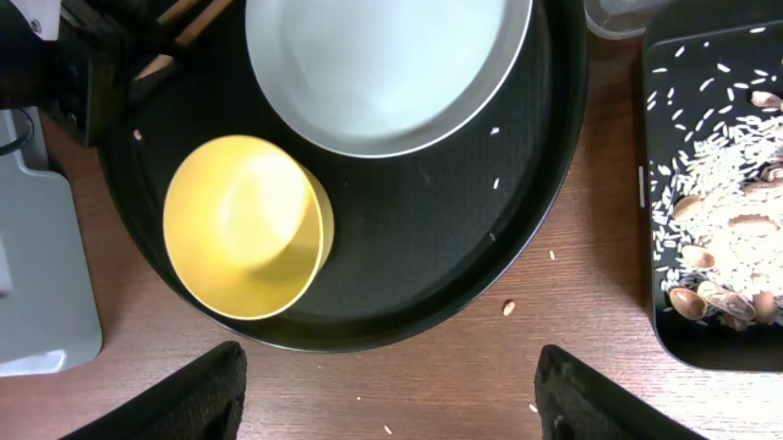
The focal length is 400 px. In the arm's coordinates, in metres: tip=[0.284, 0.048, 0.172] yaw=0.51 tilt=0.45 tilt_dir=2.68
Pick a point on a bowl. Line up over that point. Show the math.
Bowl: pixel (248, 221)
Where the gripper would land: (459, 254)
Gap right in the image ≈ -0.159 m
Gap up in the image ≈ 0.019 m
Image right, in the arm's axes = (cos(yaw), sin(yaw)) = (cos(0.51), sin(0.51)) = (0.873, 0.488)
Image up, in the arm's axes = (-sin(yaw), cos(yaw)) = (-0.488, 0.873)
Move = gap right · image right + gap up · image up = -0.159 · (0.873, 0.488) + 0.019 · (-0.488, 0.873) = (-0.148, -0.061) m
Goal = tip + move = (0.284, 0.048) + (-0.148, -0.061) = (0.136, -0.013) m
Distance to move = √((-0.148)² + (-0.061)²) = 0.160 m
Lined up before the move (within 0.02 m)? 0.160 ≥ 0.02, so no
